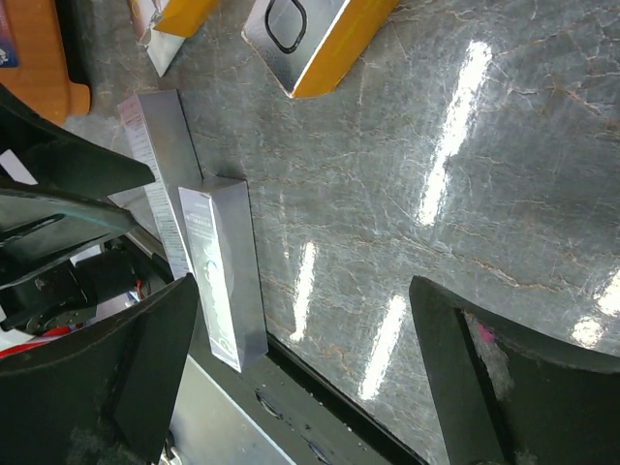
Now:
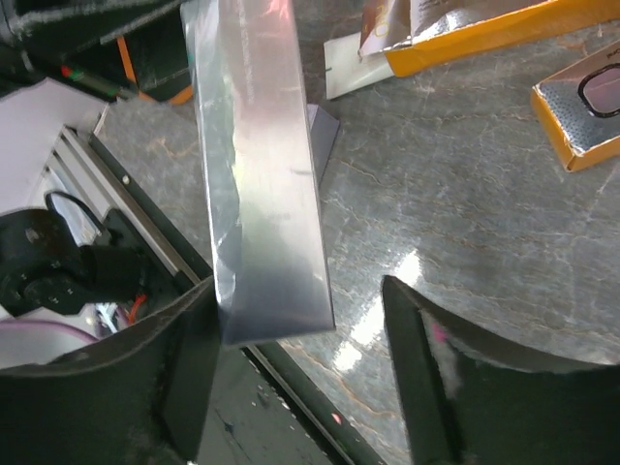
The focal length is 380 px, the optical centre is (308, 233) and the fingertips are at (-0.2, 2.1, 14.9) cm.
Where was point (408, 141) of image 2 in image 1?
[224, 99]
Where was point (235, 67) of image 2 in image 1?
out of view
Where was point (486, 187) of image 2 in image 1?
[286, 125]
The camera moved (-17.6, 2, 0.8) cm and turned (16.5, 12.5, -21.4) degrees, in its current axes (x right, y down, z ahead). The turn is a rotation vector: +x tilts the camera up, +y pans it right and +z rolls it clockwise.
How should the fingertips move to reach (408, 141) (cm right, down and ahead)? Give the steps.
In image 1: (224, 99)
Lens distortion: small
Without the rotation = (224, 99) rotated by (-16.5, -12.5, 21.4) degrees = (178, 171)
Parallax in x = 178 - 408 = -230 px
Pixels from centre = 178 - 308 = -130 px
Depth = (focal length * move right - pixels from centre * move ahead) / parallax = (380 * (-17.6) - (-130) * 0.8) / (-230) = (-6688 - (-104)) / (-230) = -6584 / (-230) = 28.6 cm
Right of the camera = (x - centre x) * depth / focal length = (408 - 308) * 28.6 / 380 = 7.5 cm
Down from the camera = (y - centre y) * depth / focal length = (141 - 233) * 28.6 / 380 = -6.9 cm
Offset = (right, down, depth) - fingertips = (7.5, -6.9, 28.6) - (-0.2, 2.1, 14.9) = (7.7, -9.0, 13.7) cm
Would the fingertips close on that exact spot? no
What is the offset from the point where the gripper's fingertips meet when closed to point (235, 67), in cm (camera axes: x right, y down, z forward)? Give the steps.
In image 1: out of view, so can't triangulate
Depth by eye ≈ 13.5 cm
Right of the camera = (x - centre x) * depth / focal length = (235 - 308) * 13.5 / 380 = -2.6 cm
Down from the camera = (y - centre y) * depth / focal length = (67 - 233) * 13.5 / 380 = -5.9 cm
Offset = (right, down, depth) - fingertips = (-2.6, -5.9, 13.5) - (-0.2, 2.1, 14.9) = (-2.4, -8.0, -1.4) cm
Would the fingertips close on that exact spot? no
